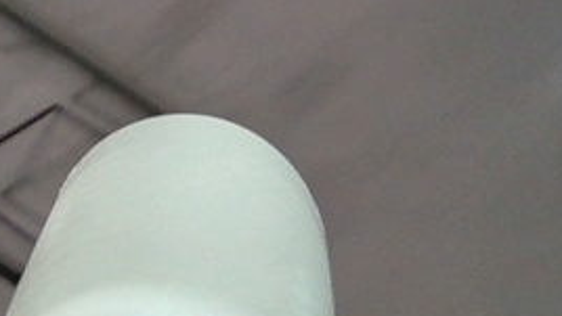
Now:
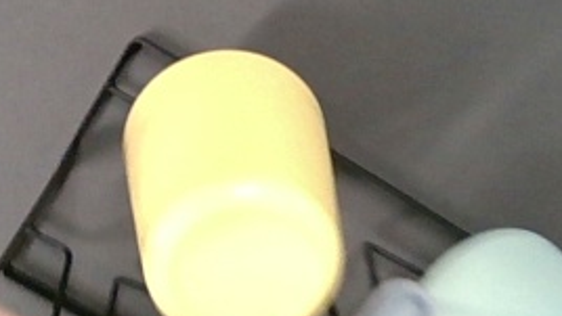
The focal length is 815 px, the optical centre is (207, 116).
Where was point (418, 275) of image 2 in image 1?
[108, 140]
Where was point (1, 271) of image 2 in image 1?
out of view
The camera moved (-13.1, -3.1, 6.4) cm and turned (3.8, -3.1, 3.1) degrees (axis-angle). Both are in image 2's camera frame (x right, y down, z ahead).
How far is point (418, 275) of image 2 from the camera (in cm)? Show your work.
Same point in image 1: (108, 140)
Lens distortion: small
With the camera's turn undone = (108, 140) rotated by (-3.8, 3.1, -3.1) degrees = (155, 198)
Disparity in x = 155 - 418 = -263 px
Pixels from centre = 155 - 207 = -52 px
Depth = (focal length * move right - pixels from centre * move ahead) / disparity = (815 * (-13.1) - (-52) * 6.4) / (-263) = (-10676.5 - (-332.8)) / (-263) = -10343.7 / (-263) = 39.3 cm
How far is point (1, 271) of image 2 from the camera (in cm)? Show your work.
Same point in image 1: out of view, so can't triangulate
Estimated depth: about 38.4 cm
